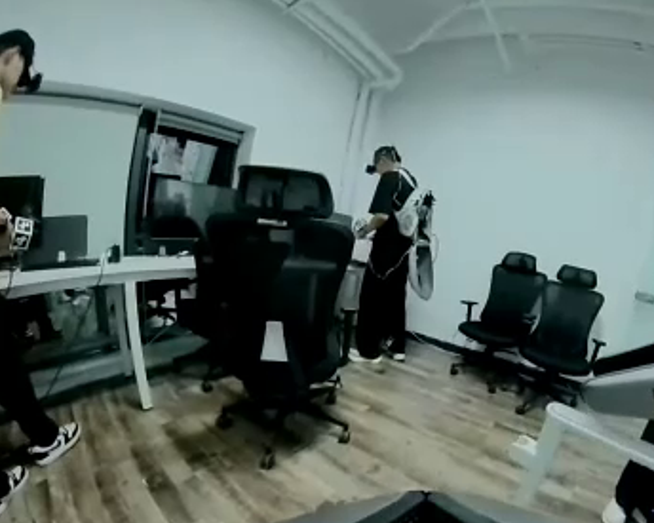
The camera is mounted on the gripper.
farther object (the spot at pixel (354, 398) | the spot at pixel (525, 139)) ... The spot at pixel (525, 139)
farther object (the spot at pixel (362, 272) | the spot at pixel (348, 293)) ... The spot at pixel (348, 293)
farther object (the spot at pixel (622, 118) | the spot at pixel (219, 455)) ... The spot at pixel (622, 118)
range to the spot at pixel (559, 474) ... 0.8 meters
